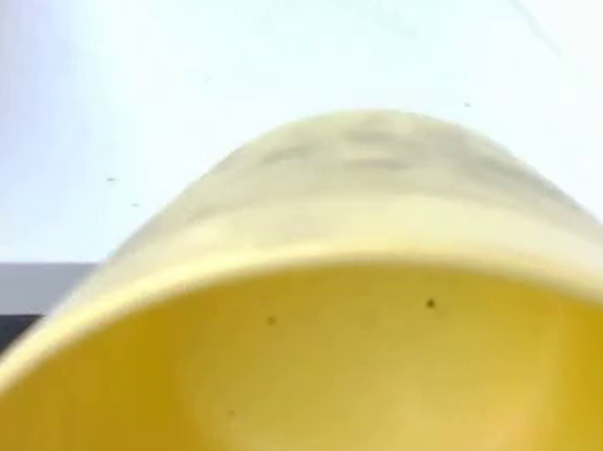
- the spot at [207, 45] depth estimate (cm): 89.5
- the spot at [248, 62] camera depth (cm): 88.6
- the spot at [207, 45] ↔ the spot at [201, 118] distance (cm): 9.3
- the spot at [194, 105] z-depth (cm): 83.2
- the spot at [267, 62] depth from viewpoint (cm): 89.0
